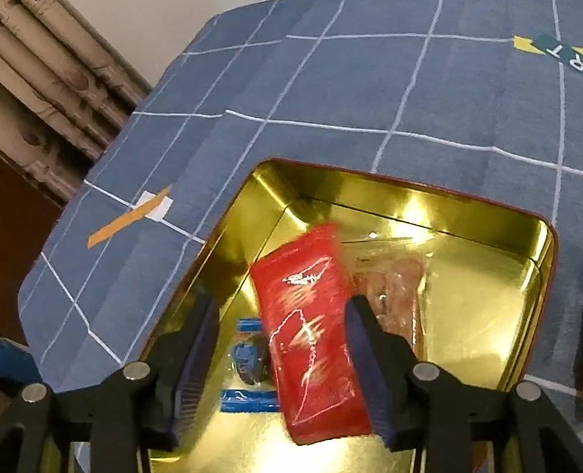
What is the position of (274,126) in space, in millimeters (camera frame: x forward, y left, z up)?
(305, 15, 97)

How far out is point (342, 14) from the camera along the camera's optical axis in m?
0.346

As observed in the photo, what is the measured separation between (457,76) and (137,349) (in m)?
0.333

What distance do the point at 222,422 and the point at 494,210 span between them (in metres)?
0.193

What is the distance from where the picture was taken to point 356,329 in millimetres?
106

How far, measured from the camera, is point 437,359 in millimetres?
165

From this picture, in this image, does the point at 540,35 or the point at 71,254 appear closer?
the point at 540,35

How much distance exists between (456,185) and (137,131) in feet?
1.317

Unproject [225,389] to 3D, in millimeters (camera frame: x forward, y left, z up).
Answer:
(209, 41, -97)

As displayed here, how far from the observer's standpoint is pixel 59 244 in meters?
0.404

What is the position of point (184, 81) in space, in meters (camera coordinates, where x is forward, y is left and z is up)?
(0.444, 0.147, 0.213)

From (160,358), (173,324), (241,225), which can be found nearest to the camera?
(160,358)

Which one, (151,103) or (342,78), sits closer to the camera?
(342,78)

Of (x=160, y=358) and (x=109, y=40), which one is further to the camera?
(x=109, y=40)

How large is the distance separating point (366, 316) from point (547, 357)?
4.50 inches

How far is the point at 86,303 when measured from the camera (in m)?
0.317

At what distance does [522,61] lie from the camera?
0.213 m

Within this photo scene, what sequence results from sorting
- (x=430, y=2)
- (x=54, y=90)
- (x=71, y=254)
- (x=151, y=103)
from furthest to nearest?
(x=54, y=90), (x=151, y=103), (x=71, y=254), (x=430, y=2)

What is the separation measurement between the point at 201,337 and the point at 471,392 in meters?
0.074

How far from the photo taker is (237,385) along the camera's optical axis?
0.207m

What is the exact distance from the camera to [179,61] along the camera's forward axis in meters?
0.486

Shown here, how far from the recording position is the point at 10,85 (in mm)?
629

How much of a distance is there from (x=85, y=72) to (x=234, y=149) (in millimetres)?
796
